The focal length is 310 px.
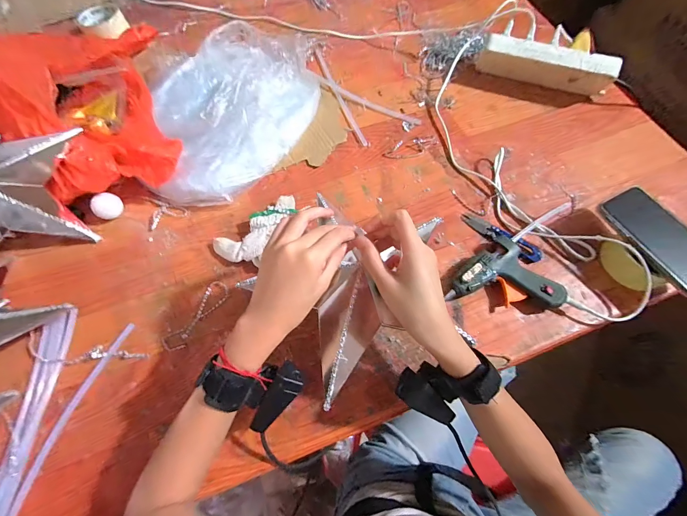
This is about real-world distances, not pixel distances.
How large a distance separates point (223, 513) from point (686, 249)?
1.007 m

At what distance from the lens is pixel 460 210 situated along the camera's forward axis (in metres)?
0.493

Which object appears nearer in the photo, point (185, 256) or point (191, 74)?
point (185, 256)

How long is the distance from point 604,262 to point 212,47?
2.494 feet

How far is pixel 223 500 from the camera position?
28.85 inches

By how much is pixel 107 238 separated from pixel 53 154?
5.52 inches

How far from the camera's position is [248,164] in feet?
1.604

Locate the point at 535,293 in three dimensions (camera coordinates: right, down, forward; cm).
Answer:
(25.1, 4.7, 41.0)

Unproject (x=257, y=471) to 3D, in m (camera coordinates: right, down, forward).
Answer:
(-0.098, 0.244, 0.358)

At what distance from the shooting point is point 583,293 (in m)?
0.439

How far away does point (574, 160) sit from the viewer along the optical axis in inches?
21.39

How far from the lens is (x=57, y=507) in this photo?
0.345 metres

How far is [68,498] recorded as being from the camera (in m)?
0.347

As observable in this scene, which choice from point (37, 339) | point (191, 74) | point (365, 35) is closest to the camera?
point (37, 339)

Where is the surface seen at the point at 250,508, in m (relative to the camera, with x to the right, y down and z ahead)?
(-0.214, 0.577, 0.721)

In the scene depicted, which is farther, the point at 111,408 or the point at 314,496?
the point at 314,496

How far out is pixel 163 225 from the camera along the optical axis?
0.488 m

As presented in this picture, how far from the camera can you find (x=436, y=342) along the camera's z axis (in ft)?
0.893

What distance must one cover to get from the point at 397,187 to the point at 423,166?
63 millimetres

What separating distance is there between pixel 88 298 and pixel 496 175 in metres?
0.644

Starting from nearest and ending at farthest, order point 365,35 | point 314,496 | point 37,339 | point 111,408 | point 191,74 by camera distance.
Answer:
point 111,408 < point 37,339 < point 191,74 < point 365,35 < point 314,496

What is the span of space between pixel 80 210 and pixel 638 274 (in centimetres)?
81.2

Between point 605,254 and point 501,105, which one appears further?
point 501,105
